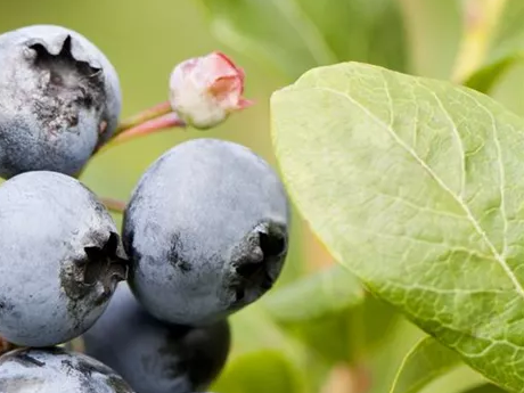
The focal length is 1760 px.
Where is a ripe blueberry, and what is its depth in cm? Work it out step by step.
Position in the image: (205, 232)
Endpoints: (173, 321), (237, 146)
Size in the image = √((237 − 173)² + (321 − 146)²) = 186 px
Physical size ≈ 1.7 cm
Distance = focal length × physical size ÷ size in the image = 1760 × 1.7 ÷ 186 = 16.1 cm
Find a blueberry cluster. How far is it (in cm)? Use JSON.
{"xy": [122, 358], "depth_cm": 16.8}
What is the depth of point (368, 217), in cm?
14.6
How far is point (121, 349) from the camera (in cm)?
16.8
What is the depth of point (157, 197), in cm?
15.8
